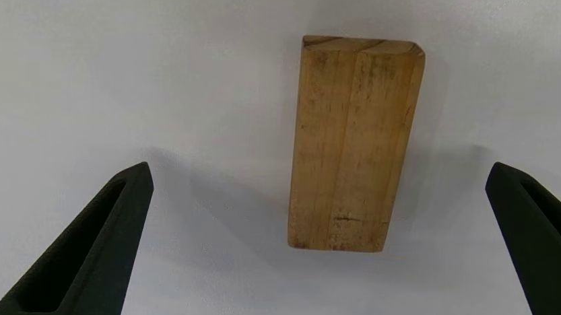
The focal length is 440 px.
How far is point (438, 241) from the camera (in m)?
0.163
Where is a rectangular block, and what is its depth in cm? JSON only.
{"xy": [361, 74], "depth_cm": 11.0}
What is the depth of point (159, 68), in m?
0.135
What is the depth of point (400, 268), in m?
0.170
